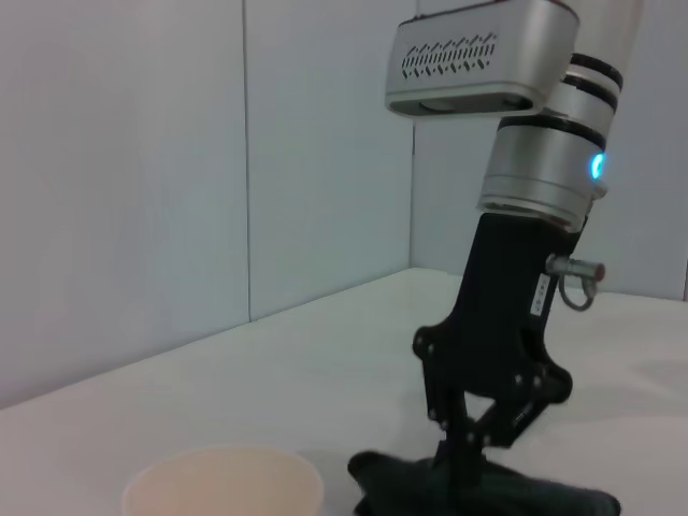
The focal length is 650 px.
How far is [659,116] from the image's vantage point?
83.1 centimetres

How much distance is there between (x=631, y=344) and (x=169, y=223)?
0.49 metres

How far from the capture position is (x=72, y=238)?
0.55 m

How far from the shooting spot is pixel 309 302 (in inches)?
32.97

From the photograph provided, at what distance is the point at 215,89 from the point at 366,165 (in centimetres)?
30.2

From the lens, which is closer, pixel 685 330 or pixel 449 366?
pixel 449 366

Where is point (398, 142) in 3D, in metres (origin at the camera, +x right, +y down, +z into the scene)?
(0.092, -0.178, 0.981)

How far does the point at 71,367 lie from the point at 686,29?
2.571 ft

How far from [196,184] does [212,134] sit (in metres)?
0.05

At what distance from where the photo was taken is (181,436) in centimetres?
46.8

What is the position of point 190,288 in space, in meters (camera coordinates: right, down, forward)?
(-0.149, 0.028, 0.667)

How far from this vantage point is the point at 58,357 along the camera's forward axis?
21.84 inches

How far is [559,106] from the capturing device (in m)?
0.31

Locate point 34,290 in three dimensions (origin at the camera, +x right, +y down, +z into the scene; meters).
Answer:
(-0.242, 0.024, 0.530)

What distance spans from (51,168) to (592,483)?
458 millimetres

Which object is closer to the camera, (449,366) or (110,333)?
(449,366)

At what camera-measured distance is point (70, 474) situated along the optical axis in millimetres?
416

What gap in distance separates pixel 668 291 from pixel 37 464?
0.77m

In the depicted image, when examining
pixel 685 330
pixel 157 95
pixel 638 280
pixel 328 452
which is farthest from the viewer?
pixel 638 280

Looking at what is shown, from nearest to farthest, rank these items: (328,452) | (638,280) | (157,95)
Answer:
(328,452), (157,95), (638,280)

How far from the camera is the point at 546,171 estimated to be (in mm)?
314

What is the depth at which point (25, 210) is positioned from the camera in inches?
20.29

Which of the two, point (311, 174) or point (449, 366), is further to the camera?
point (311, 174)
